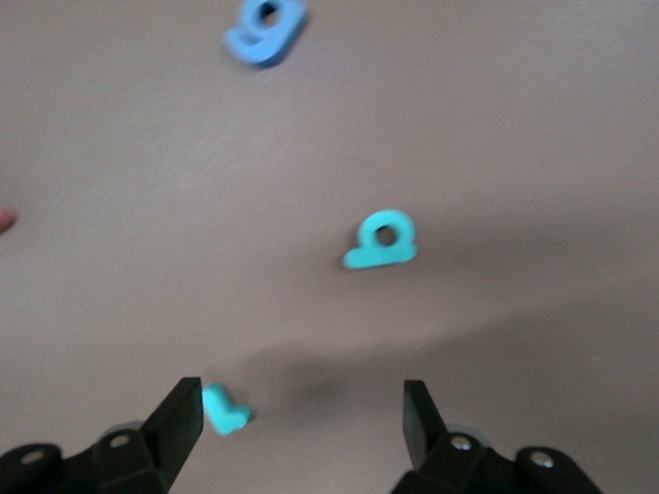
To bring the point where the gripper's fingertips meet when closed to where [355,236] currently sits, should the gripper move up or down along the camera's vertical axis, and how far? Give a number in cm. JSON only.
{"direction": "up", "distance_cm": 6.6}

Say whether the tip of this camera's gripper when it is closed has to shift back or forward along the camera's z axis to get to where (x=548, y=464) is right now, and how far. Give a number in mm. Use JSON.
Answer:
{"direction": "back", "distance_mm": 68}

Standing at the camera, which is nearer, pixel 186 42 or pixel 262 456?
pixel 186 42

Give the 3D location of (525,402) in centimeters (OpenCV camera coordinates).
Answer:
(9.8, 7.8, 20.0)

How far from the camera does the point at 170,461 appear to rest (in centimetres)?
12.3

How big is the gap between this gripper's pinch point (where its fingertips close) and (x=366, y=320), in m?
0.051

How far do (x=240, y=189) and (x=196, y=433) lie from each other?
0.355 ft

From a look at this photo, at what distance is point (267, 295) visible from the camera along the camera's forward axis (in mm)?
200

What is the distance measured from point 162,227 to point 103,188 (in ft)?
0.115

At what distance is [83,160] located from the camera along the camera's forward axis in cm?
19.6

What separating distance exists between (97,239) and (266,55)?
12.4 cm

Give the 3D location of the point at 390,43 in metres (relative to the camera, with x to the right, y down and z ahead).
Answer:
(0.027, -0.094, 0.181)

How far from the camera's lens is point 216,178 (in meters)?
0.193

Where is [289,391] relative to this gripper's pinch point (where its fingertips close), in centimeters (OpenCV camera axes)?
(-1.1, 1.4, 4.2)

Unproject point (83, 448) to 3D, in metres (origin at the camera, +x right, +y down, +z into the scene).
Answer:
(-0.137, 0.110, 0.217)

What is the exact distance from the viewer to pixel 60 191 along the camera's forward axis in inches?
7.81

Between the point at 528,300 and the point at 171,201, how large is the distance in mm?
182

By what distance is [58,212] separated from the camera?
0.656 ft

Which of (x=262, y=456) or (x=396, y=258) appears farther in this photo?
(x=262, y=456)

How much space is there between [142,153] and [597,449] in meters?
0.273

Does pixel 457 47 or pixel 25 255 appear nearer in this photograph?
pixel 457 47

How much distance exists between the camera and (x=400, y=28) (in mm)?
180

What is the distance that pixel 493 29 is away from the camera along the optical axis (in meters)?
0.177

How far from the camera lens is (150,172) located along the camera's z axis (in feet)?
0.638
